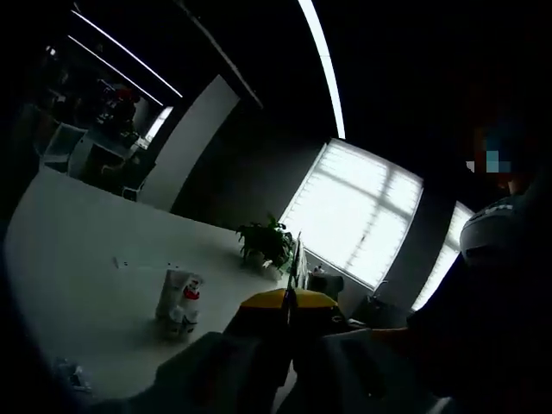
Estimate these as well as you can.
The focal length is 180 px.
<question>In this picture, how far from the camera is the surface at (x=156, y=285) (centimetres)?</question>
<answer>Approximately 44.2cm.</answer>
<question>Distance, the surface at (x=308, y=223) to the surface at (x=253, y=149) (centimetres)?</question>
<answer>Approximately 172.6cm.</answer>
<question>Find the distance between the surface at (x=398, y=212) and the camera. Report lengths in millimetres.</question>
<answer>Approximately 2215mm.</answer>
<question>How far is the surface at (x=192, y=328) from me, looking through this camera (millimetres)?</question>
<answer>Approximately 316mm.</answer>
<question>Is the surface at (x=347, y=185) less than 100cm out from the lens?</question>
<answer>No.</answer>
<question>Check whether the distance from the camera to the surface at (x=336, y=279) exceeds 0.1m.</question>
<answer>Yes.</answer>
